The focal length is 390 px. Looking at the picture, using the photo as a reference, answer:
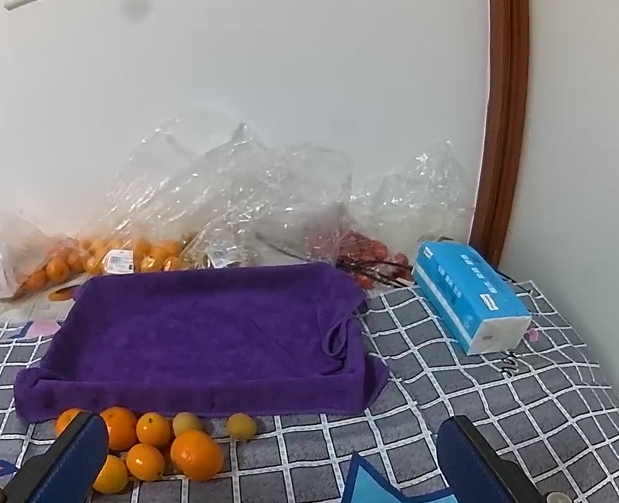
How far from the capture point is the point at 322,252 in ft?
1.731

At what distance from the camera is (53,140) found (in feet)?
1.706

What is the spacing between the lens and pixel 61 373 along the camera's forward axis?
331 mm

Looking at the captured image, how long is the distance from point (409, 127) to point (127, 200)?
1.548 ft

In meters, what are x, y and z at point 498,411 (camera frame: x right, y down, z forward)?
(0.193, 0.150, 0.330)

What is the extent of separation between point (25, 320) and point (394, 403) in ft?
1.624

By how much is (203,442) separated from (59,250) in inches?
17.91

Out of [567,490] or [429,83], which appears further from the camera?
[429,83]

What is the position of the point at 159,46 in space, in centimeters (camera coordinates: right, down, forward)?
(-21.6, -32.1, 49.9)

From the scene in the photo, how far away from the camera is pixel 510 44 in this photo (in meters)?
0.547

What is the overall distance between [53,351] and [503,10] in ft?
2.731

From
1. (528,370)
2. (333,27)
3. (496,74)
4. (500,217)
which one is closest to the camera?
(528,370)

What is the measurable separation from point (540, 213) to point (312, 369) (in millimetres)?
486

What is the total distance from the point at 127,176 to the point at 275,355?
33.9 cm

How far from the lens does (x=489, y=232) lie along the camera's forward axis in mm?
708

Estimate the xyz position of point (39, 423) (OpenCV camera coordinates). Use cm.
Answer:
(-26.9, 16.5, 29.0)

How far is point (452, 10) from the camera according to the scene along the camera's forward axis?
1.785ft

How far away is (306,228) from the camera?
0.512 metres

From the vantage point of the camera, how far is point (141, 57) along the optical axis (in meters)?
0.500

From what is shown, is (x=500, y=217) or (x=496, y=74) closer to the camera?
(x=496, y=74)

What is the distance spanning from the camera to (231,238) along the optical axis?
1.725 ft

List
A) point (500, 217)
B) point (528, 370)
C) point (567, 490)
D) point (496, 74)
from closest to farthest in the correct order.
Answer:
1. point (567, 490)
2. point (528, 370)
3. point (496, 74)
4. point (500, 217)

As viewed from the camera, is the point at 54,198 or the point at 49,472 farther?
the point at 54,198
